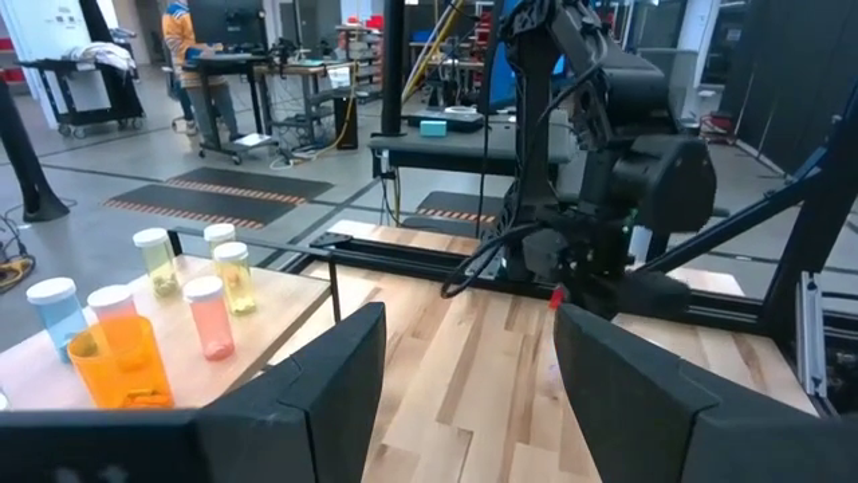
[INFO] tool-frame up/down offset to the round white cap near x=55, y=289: Down 82 mm.
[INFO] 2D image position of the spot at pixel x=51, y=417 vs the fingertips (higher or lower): Lower.
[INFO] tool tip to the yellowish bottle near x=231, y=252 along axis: 246 mm.
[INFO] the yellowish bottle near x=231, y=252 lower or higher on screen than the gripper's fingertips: Higher.
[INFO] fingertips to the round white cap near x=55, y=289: 353 mm.
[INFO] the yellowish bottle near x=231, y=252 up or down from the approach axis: Down.
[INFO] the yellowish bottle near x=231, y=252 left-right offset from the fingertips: Left 182 mm.
